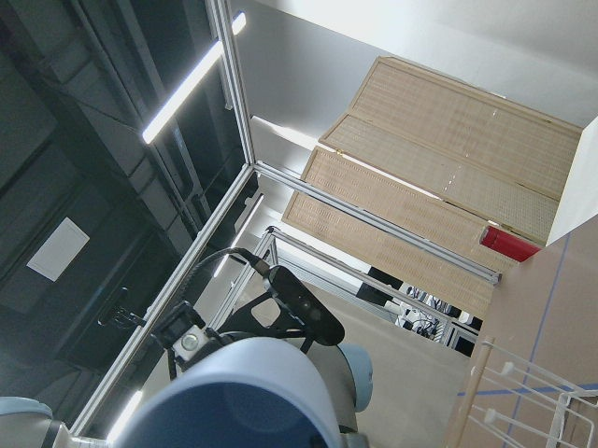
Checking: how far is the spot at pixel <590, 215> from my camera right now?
around 1186 millimeters
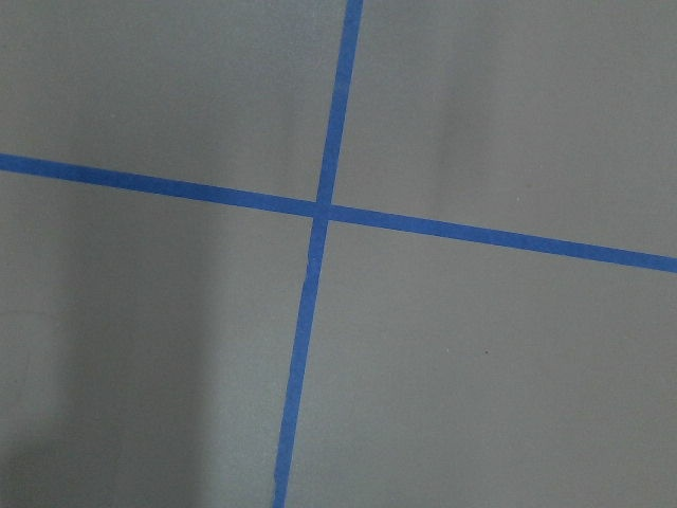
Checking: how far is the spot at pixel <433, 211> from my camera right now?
around 319 millimeters
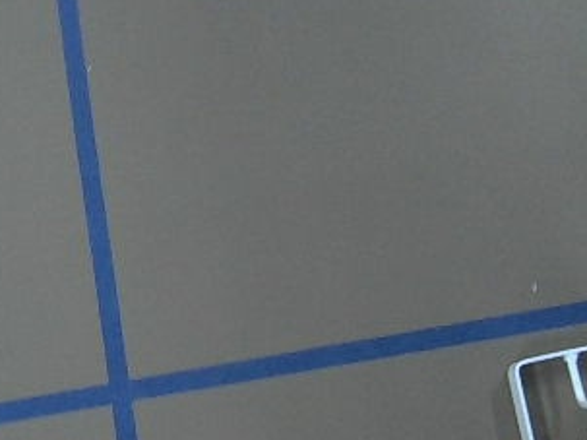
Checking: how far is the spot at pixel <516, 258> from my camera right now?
around 431 millimeters
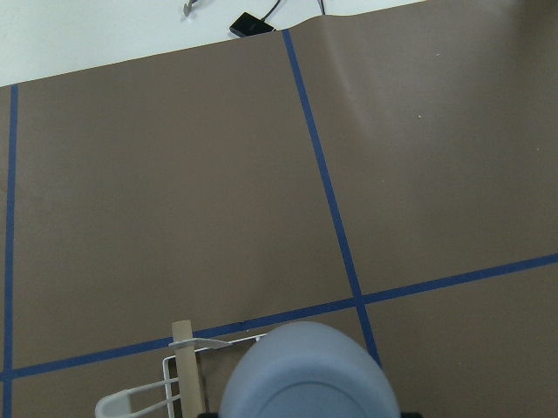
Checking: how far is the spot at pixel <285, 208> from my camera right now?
around 471 millimeters
